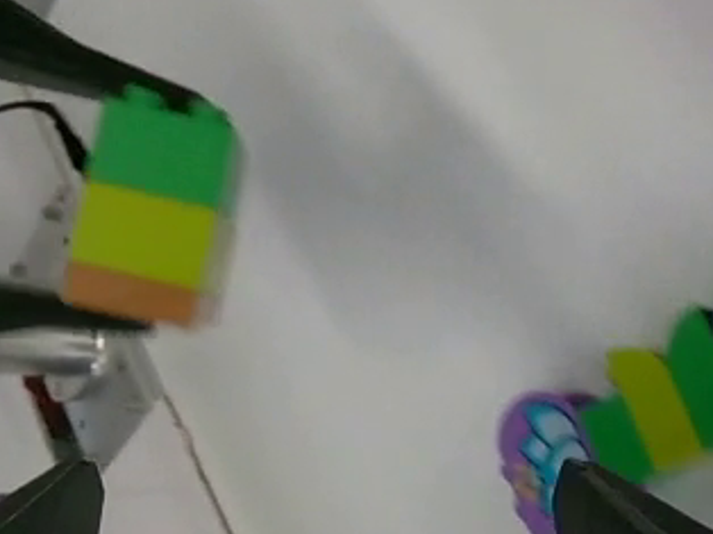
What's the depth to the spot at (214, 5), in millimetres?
Estimated at 568 millimetres.

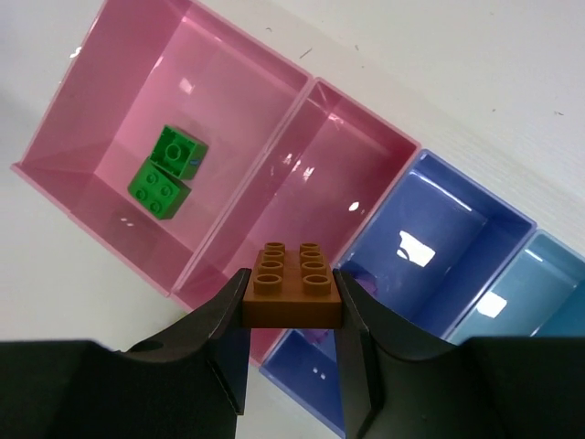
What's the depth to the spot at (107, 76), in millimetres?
Estimated at 268 millimetres.

